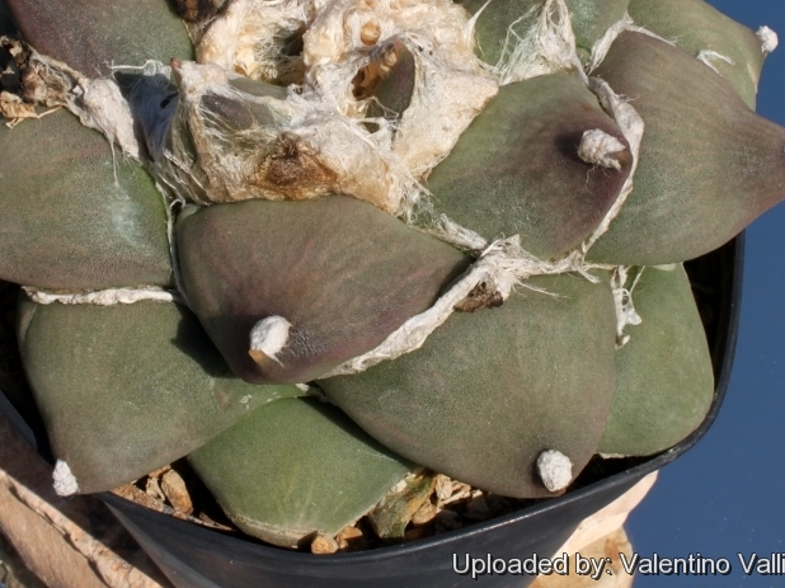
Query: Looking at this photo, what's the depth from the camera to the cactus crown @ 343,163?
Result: 19.0cm.
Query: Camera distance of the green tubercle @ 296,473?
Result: 20.5cm.
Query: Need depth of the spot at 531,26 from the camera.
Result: 20.2cm.
